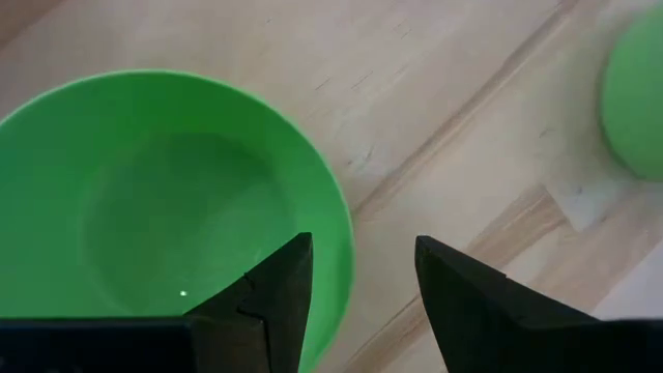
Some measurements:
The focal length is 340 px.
Q: Which sits further from the lens, point (57,213) or point (463,333)?
A: point (57,213)
Q: closer one? point (432,319) / point (235,265)
A: point (432,319)
Q: Tell me the distance between point (463,333) and point (235,265).
A: 0.109 meters
Q: How far off is point (394,57) from whoever took this picture?
A: 0.163 meters
Q: Depth estimate for point (565,217), please.
A: 0.188 meters
Q: i need the depth for point (69,225)
A: 0.135 meters
Q: Estimate the real-world distance between point (565,217) and point (394,57).
A: 0.132 meters
